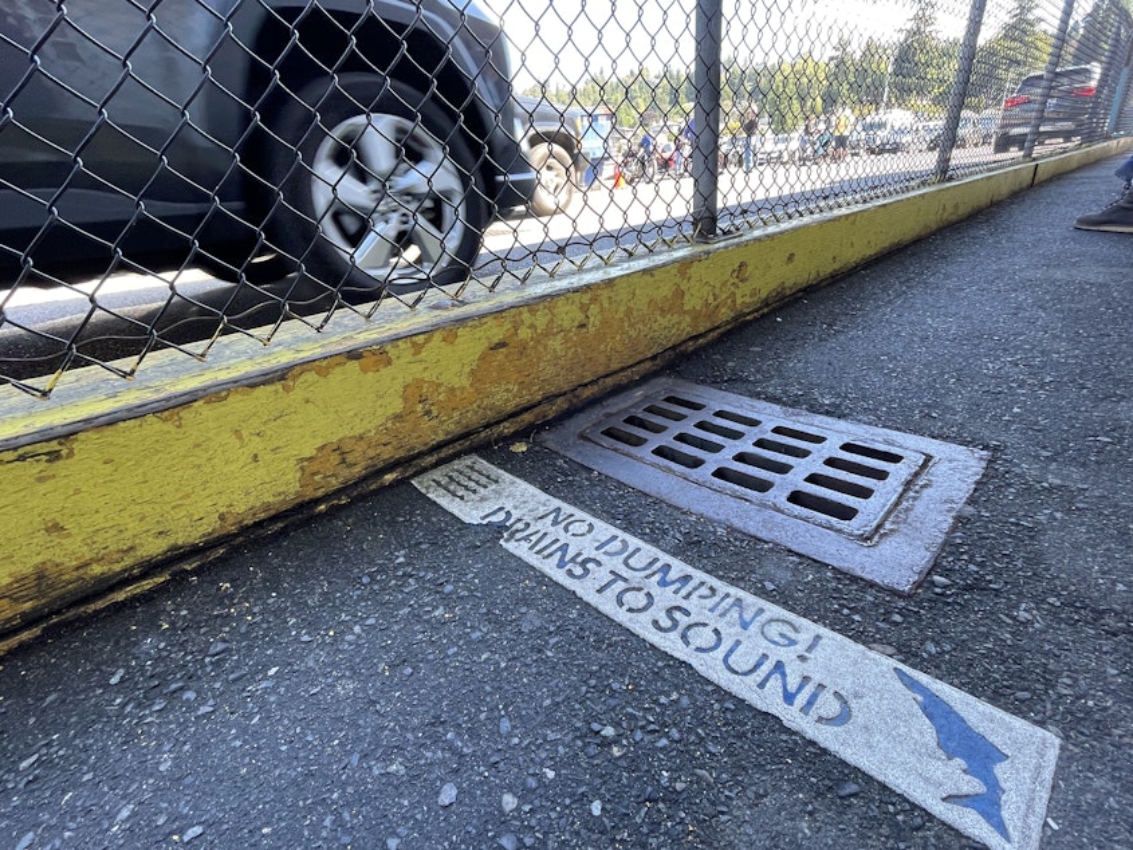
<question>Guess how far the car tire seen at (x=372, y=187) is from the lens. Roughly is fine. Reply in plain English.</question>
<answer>It's about 7 ft away.</answer>
